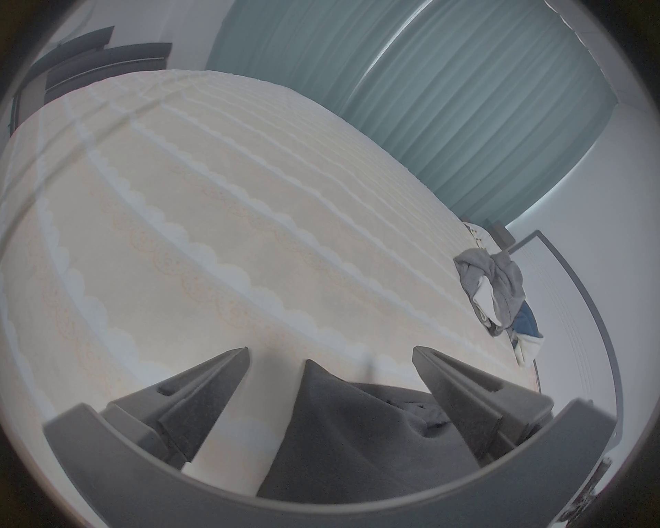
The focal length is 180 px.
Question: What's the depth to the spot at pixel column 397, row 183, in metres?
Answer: ~0.541 metres.

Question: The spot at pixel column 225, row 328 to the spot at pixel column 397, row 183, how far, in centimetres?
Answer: ~61.6 centimetres.

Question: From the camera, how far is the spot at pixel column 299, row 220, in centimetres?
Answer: ~18.0 centimetres.

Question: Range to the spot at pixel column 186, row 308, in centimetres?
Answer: ~8.7 centimetres.

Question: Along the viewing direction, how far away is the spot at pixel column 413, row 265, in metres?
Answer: ~0.261 metres.

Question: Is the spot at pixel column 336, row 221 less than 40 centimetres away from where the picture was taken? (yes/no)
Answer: Yes.

